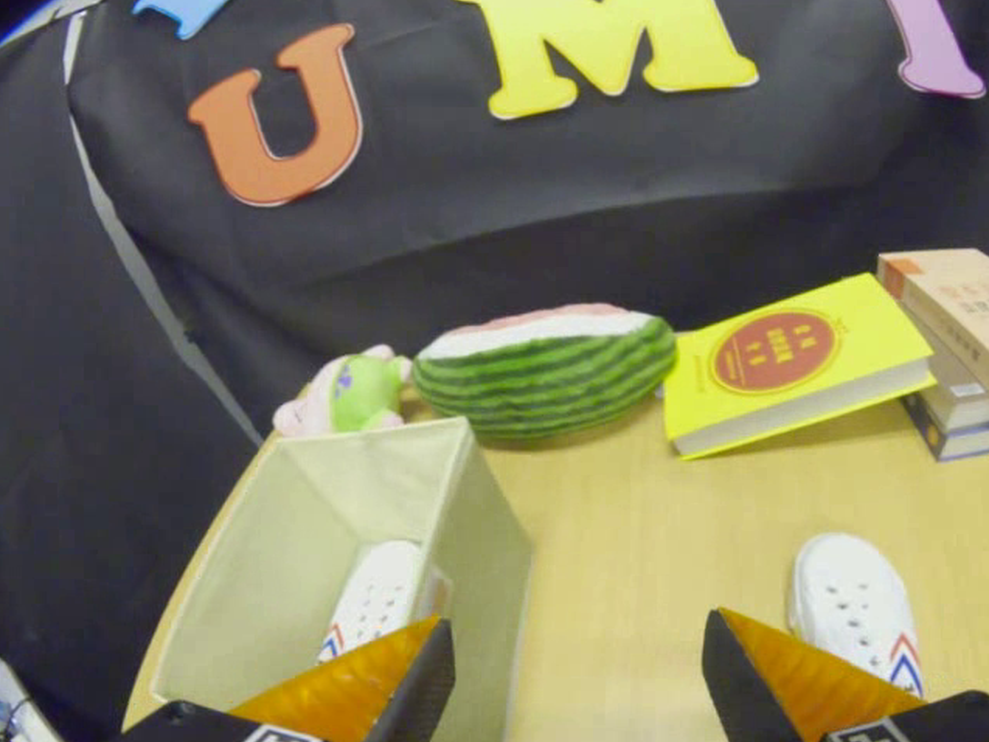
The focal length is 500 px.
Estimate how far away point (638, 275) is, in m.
0.69
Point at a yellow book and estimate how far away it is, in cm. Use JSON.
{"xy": [822, 353], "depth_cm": 43.0}
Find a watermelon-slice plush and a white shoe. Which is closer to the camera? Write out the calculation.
Watermelon-slice plush: pixel (545, 373), depth ≈ 47.6 cm
White shoe: pixel (848, 593), depth ≈ 28.3 cm
Comparison: 28.3 < 47.6
Closer to the camera: white shoe
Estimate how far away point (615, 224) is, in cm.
64.3
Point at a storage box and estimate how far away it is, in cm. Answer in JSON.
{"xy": [339, 492], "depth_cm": 40.4}
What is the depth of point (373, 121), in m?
0.55
